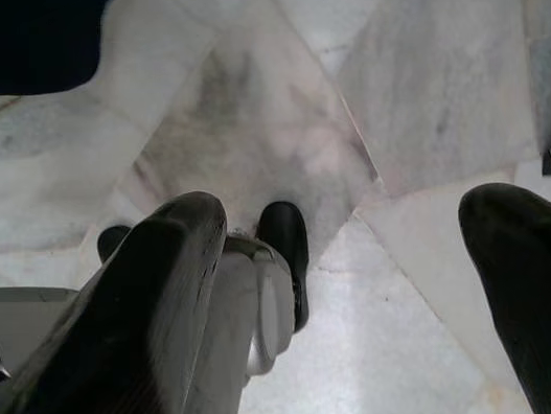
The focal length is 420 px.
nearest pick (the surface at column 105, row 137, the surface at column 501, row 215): surface at column 501, row 215
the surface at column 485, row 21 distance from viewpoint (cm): 60.4
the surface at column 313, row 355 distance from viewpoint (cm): 63.9
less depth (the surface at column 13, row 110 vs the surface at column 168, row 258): surface at column 168, row 258
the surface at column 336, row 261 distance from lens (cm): 63.1
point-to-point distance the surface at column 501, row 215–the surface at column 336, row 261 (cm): 55.7
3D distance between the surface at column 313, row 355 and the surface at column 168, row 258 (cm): 61.7
